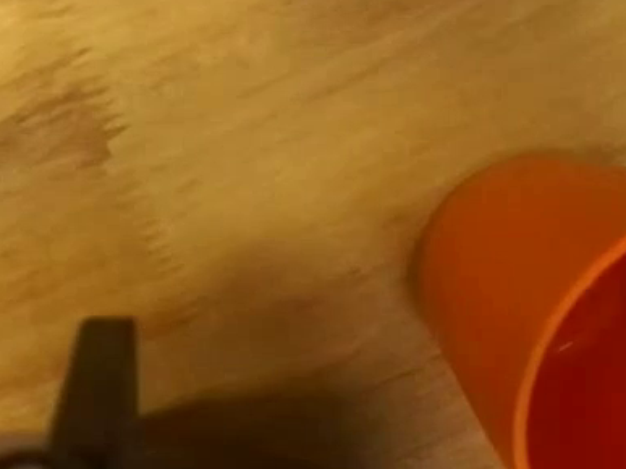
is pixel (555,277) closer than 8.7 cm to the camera No
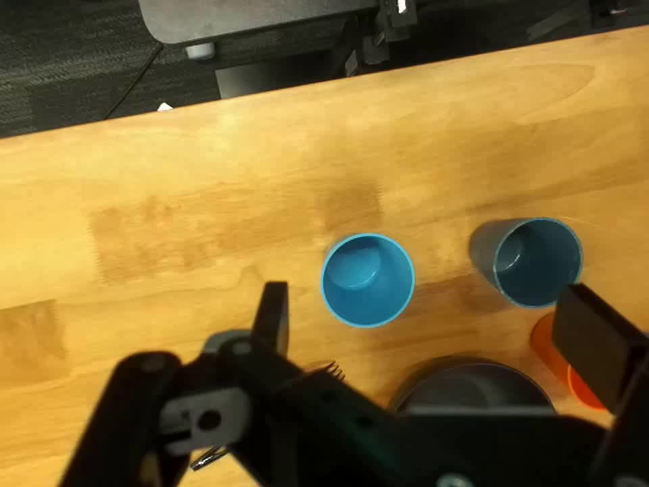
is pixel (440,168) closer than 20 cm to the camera No
